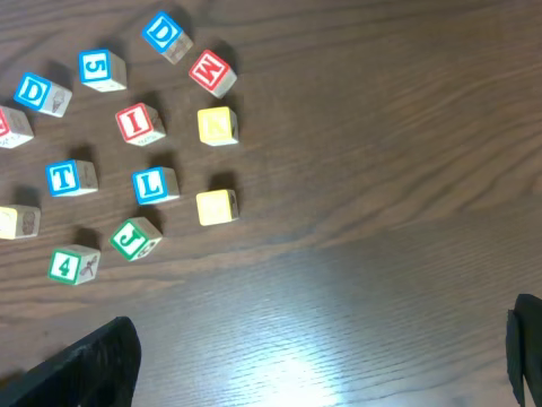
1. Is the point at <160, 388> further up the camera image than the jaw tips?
no
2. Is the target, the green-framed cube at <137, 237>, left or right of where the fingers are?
left
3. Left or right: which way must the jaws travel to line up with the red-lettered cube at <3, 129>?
left
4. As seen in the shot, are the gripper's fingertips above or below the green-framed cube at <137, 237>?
below
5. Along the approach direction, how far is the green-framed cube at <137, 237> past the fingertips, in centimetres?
23 centimetres
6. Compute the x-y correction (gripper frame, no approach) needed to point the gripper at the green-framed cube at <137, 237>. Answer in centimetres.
left 17 centimetres, then down 11 centimetres
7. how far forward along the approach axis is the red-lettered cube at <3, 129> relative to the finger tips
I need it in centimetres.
28 centimetres
